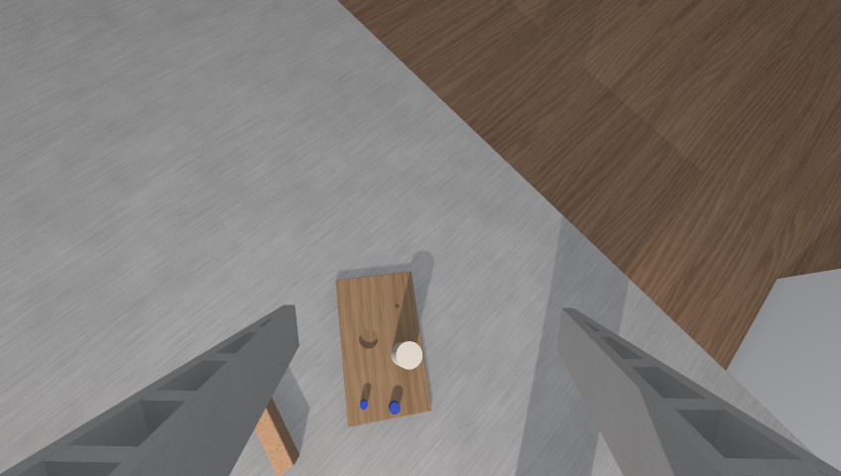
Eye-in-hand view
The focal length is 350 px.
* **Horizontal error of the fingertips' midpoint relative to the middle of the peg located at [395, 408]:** 0.07 m
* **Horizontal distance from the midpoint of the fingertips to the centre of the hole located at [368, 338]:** 0.02 m
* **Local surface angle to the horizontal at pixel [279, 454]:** 0 degrees
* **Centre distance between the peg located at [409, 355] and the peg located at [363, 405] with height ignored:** 0.06 m
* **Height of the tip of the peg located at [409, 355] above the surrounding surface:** 0.06 m
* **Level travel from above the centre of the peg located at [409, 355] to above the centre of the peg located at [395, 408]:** 0.05 m
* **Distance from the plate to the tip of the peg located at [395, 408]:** 0.01 m
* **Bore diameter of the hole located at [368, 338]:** 0.02 m
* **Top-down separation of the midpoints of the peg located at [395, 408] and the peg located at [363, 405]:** 0.03 m
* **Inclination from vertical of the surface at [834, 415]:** 0 degrees
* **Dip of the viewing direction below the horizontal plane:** 70 degrees
